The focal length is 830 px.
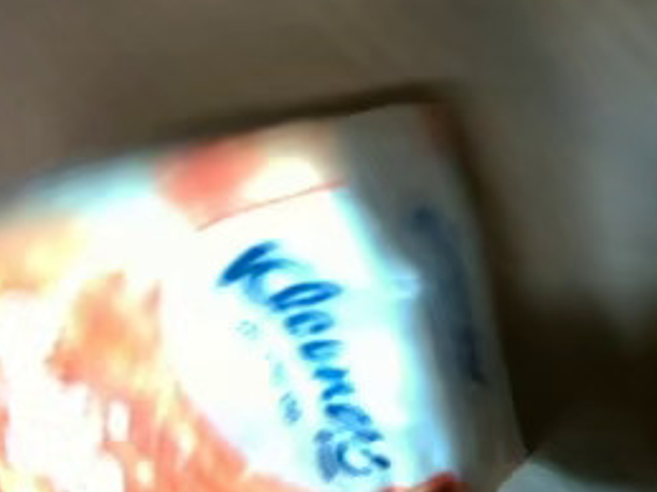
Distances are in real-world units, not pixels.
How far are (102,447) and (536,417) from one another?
5.4 centimetres

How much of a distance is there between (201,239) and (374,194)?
0.067 ft

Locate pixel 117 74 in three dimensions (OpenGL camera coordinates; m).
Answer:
(-0.029, 0.025, -0.127)

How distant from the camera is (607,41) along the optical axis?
0.09 metres

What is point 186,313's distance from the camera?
9.8 centimetres

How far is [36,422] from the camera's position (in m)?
0.12

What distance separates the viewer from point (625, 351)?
0.09m

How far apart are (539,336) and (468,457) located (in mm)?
19

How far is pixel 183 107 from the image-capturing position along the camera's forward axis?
12.2 centimetres

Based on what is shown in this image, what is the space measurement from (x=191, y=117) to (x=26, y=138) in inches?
1.38

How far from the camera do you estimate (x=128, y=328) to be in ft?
0.34

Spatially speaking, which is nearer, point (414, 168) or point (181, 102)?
point (414, 168)

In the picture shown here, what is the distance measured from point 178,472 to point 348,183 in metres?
0.04

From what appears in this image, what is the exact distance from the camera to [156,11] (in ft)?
0.39

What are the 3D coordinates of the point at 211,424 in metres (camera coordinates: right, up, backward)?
(-0.013, -0.021, -0.100)

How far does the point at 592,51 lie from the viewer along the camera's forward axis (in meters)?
0.09

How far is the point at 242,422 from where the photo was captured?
0.319 feet

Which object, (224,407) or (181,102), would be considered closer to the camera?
(224,407)

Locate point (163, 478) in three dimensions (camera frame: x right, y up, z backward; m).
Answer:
(-0.019, -0.028, -0.106)
